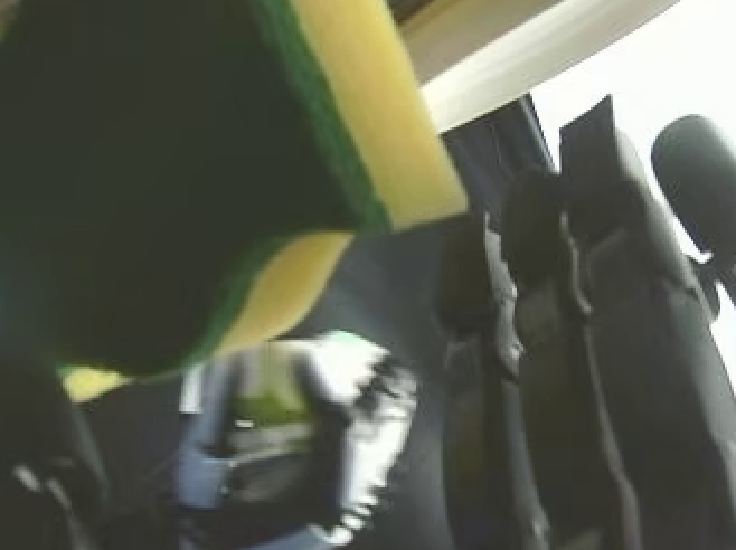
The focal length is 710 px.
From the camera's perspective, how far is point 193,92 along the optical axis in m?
0.103

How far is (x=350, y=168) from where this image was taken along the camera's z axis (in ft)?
0.305

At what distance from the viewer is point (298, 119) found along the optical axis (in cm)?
9.4

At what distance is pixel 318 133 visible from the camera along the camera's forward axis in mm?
93

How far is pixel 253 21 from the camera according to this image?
0.095 meters

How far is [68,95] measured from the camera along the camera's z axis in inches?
4.68
